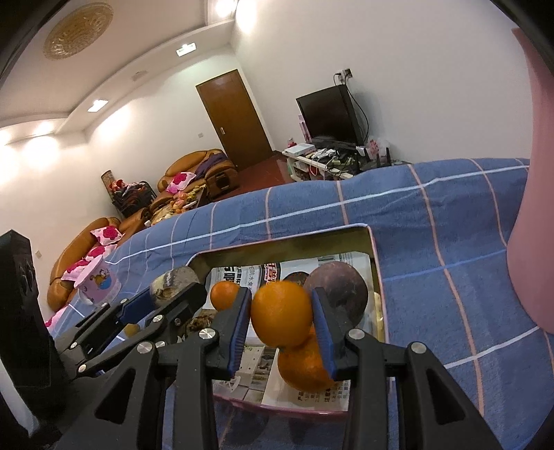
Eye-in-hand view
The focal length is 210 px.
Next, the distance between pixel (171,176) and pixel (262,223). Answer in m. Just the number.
3.850
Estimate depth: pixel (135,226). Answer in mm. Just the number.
2599
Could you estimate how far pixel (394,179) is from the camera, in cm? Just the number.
19.8
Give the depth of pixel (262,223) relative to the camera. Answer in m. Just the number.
0.253
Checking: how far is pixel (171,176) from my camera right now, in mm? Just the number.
3392
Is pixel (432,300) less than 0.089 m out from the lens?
no
